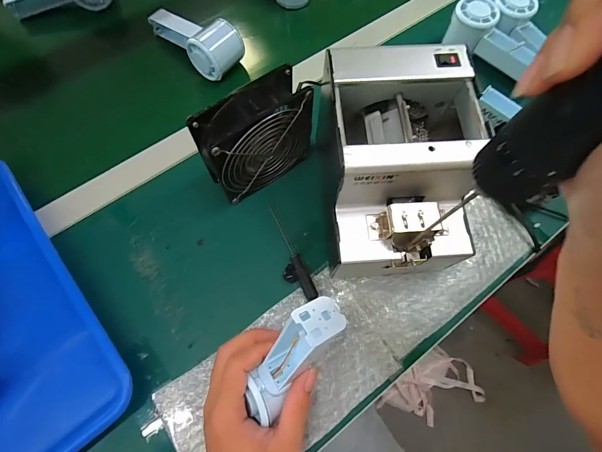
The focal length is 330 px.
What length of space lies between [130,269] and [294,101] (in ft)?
0.817

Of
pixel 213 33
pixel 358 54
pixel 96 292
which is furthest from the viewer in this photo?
pixel 213 33

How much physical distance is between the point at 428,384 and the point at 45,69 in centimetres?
150.8

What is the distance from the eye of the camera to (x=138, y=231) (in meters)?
0.375

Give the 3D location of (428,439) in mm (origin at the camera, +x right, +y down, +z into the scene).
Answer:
(364, 608, 933)

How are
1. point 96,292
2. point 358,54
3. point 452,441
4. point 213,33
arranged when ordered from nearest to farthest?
point 358,54
point 96,292
point 213,33
point 452,441

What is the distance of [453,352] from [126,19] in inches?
46.20

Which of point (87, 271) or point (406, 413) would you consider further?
point (406, 413)

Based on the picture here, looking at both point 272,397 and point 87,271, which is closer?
point 272,397

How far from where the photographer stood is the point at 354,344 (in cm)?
33.7

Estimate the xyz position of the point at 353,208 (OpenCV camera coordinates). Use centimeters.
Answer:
(4.9, -1.6, 30.5)

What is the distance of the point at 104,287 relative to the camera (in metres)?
0.344

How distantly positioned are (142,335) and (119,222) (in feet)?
0.429

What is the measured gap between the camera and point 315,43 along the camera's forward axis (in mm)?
627

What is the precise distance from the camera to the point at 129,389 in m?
0.299

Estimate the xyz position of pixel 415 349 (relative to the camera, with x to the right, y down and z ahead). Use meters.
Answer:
(0.118, 0.127, 0.338)

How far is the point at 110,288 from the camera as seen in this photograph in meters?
0.345

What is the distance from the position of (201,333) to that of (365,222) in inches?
8.00

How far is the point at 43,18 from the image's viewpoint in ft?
1.644

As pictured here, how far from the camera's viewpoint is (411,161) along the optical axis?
24.8 cm

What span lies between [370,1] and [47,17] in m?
0.527

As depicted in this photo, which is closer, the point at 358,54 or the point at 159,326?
the point at 358,54

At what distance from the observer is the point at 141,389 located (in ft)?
1.043
